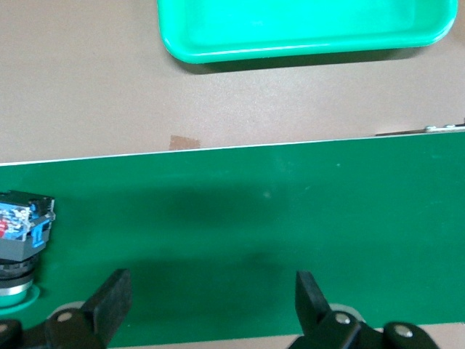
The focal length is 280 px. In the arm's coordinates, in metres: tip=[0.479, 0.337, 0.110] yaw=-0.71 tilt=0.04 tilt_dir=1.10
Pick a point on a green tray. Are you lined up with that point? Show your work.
Green tray: at (202, 30)
Going straight down, the gripper lands at: (220, 251)
Offset right in the picture ≈ -0.017 m
Offset up in the picture ≈ 0.187 m
Picture right, in the arm's axes = (cos(yaw), sin(yaw)) = (cos(-0.71), sin(-0.71)) = (0.758, -0.652)
Picture up, in the arm's axes = (-sin(yaw), cos(yaw)) = (0.652, 0.758)
Move = offset right × picture right + offset up × picture up = -0.017 × (0.758, -0.652) + 0.187 × (0.652, 0.758) = (0.109, 0.153) m
Target = tip + move = (0.479, 0.337) + (0.109, 0.153) = (0.588, 0.490) m
Distance to move = √(0.109² + 0.153²) = 0.188 m
Lined up (within 0.02 m)? 0.188 ≥ 0.02, so no
